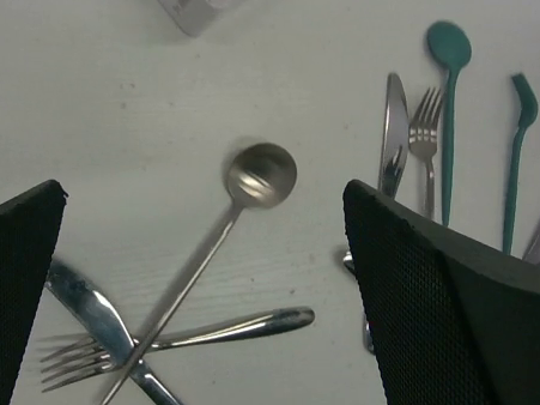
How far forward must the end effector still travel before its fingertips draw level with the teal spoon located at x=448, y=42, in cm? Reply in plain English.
Still 24.4 centimetres.

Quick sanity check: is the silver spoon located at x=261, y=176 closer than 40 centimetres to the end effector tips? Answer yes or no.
yes

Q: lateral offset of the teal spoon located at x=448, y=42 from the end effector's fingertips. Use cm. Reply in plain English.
For the teal spoon located at x=448, y=42: 20.5 centimetres to the right.

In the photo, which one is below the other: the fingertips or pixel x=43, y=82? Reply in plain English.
The fingertips appear below pixel x=43, y=82 in the photo.

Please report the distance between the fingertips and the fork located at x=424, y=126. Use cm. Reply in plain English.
Roughly 30.4 centimetres.

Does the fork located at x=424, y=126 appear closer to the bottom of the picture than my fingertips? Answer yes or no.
No.

